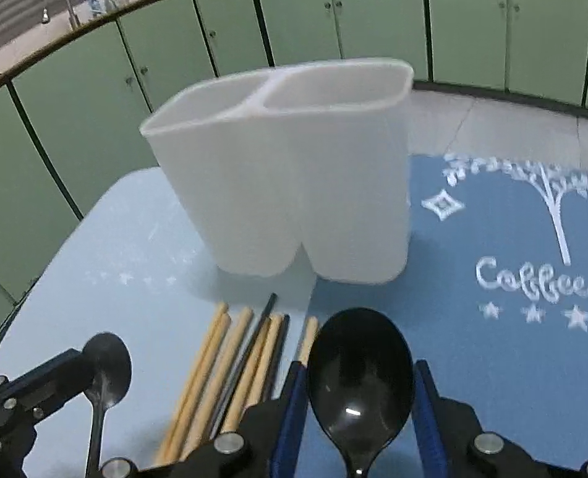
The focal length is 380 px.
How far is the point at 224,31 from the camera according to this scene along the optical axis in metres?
1.74

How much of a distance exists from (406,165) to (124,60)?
60.74 inches

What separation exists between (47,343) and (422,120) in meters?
1.52

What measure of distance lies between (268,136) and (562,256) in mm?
205

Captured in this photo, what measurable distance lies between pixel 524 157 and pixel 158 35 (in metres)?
1.56

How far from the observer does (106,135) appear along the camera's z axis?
4.524 feet

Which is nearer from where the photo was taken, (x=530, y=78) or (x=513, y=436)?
(x=513, y=436)

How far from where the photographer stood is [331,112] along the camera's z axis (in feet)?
0.52

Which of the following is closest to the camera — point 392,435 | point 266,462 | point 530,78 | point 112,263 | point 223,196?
point 266,462

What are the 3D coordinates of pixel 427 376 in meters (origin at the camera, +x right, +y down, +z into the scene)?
(0.039, 0.041, 0.102)

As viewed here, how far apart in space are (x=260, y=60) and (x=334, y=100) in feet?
6.73

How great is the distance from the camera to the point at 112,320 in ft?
0.92

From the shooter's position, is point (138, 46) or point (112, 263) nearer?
point (112, 263)

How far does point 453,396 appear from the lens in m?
0.17

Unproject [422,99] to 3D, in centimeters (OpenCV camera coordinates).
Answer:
(57.6, -66.8, 163.0)

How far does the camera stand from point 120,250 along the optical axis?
346 millimetres

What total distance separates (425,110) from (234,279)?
151.6cm

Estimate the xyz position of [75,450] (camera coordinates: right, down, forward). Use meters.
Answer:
(-0.157, 0.135, 0.199)

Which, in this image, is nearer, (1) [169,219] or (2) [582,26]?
(1) [169,219]

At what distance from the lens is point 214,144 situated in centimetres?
19.4

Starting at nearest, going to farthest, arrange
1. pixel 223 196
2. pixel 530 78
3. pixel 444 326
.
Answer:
pixel 444 326 → pixel 223 196 → pixel 530 78

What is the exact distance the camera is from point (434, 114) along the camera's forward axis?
1495mm

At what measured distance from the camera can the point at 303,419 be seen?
101mm
